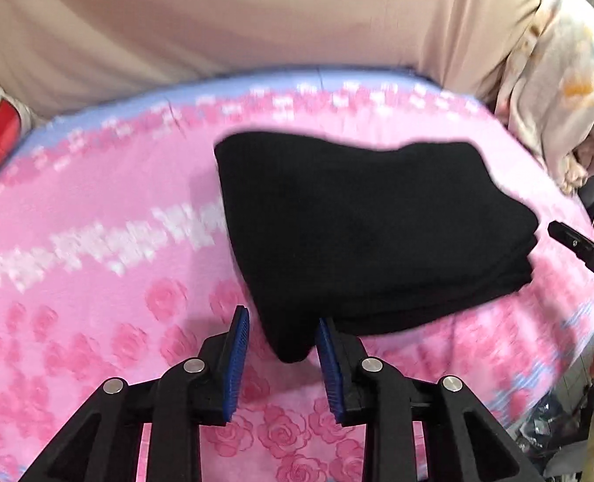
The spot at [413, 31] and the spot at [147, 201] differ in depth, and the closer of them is the spot at [147, 201].
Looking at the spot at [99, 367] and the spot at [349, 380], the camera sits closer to the spot at [349, 380].
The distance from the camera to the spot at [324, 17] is 36 centimetres.
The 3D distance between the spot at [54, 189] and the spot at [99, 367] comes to 29 centimetres.
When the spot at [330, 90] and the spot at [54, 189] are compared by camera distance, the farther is the spot at [330, 90].
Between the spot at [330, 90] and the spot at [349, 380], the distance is 52 centimetres.
